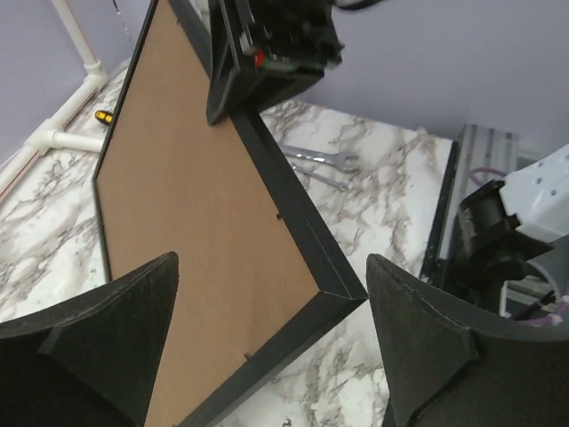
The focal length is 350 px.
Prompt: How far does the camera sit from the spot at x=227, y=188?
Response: around 255 millimetres

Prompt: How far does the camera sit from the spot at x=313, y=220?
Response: around 197 millimetres

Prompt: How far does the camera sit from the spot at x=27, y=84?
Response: around 621 millimetres

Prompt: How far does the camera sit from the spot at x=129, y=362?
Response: around 103 millimetres

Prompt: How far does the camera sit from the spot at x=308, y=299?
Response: around 183 millimetres

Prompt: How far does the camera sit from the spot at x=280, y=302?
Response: around 200 millimetres

